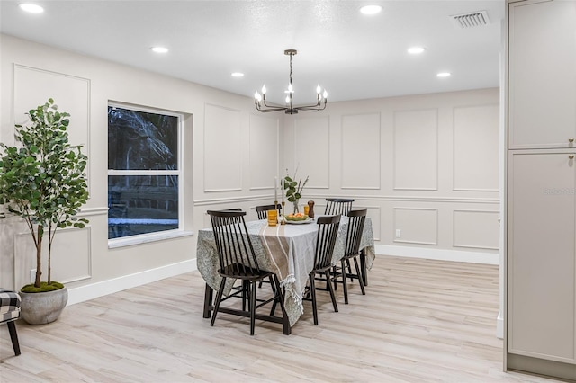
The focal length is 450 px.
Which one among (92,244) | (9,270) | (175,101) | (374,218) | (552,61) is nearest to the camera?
(552,61)

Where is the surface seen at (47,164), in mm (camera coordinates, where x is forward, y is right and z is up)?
(3658, -1951, 222)

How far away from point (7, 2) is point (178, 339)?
2.66 meters

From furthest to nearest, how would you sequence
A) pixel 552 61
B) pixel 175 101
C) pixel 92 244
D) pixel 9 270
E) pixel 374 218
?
pixel 374 218 > pixel 175 101 > pixel 92 244 > pixel 9 270 > pixel 552 61

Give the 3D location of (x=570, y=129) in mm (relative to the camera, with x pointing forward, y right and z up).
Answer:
(2615, 1635, 357)

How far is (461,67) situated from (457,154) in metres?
1.79

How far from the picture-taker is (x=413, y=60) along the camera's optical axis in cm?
466

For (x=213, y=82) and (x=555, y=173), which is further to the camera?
(x=213, y=82)

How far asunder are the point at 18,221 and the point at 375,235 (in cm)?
490

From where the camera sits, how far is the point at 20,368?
288 cm

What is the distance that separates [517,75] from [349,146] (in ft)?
15.0

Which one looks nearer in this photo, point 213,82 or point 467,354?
point 467,354

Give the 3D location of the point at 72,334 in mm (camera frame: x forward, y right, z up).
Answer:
(3496, -1669, -1105)

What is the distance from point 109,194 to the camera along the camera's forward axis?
4938mm

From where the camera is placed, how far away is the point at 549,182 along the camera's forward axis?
2.68 metres

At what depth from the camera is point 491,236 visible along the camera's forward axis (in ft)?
20.5

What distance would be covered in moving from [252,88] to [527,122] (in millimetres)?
4022

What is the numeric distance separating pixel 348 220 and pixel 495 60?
225 cm

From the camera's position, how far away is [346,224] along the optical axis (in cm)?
453

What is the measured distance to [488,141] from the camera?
6.26 metres

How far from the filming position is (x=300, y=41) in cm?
397

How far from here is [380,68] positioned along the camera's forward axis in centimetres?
501

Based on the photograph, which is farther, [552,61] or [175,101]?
[175,101]
